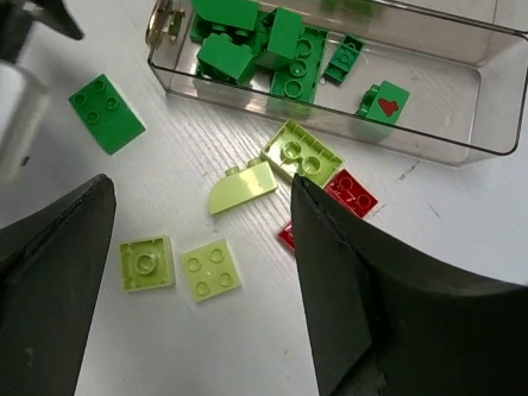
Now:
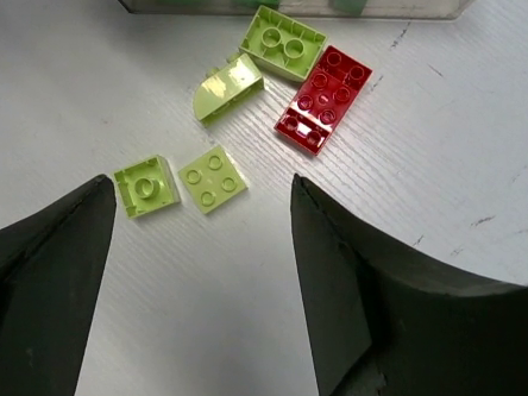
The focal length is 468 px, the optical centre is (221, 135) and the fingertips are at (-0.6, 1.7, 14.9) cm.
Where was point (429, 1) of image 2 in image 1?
[440, 146]
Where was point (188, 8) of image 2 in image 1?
[222, 101]
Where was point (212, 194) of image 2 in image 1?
[207, 285]
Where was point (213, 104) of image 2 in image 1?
[227, 201]
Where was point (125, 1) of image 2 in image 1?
[163, 81]
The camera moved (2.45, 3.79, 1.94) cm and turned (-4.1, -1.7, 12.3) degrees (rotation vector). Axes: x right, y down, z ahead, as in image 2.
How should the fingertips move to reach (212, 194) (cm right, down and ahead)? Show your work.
Same point in image 1: (207, 285)
Lens distortion: small
Without the rotation = (207, 285) rotated by (4.1, 1.7, -12.3) degrees = (249, 247)
Disparity in y = 247 - 194 = 53 px
Pixels from centre = 247 - 135 = 112 px
Depth = (focal length × move down - pixels from centre × move ahead) / disparity = (468 × 3.79 - 112 × 1.94) / 53 = (1773.72 - 217.28) / 53 = 1556.44 / 53 = 29.4 cm
Right of the camera = (x - centre x) × depth / focal length = (212 - 221) × 29.4 / 468 = -0.6 cm
Down from the camera = (y - centre y) × depth / focal length = (194 - 135) × 29.4 / 468 = 3.7 cm
From the fingertips = (right, down, depth) - fingertips = (-0.6, 3.7, 29.4) - (-0.6, 1.7, 14.9) = (0.0, 2.0, 14.5) cm
Between the fingers? no
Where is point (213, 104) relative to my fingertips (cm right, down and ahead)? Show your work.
Same point in image 1: (227, 201)
Lens distortion: small
Without the rotation = (227, 201) rotated by (4.1, 1.7, -12.3) degrees = (251, 163)
Disparity in y = 163 - 104 = 59 px
Pixels from centre = 163 - 135 = 28 px
Depth = (focal length × move down - pixels from centre × move ahead) / disparity = (468 × 3.79 - 28 × 1.94) / 59 = (1773.72 - 54.32) / 59 = 1719.4 / 59 = 29.1 cm
Right of the camera = (x - centre x) × depth / focal length = (213 - 221) × 29.1 / 468 = -0.5 cm
Down from the camera = (y - centre y) × depth / focal length = (104 - 135) × 29.1 / 468 = -1.9 cm
From the fingertips = (right, down, depth) - fingertips = (-0.5, -1.9, 29.1) - (-0.6, 1.7, 14.9) = (0.1, -3.6, 14.2) cm
Between the fingers? no
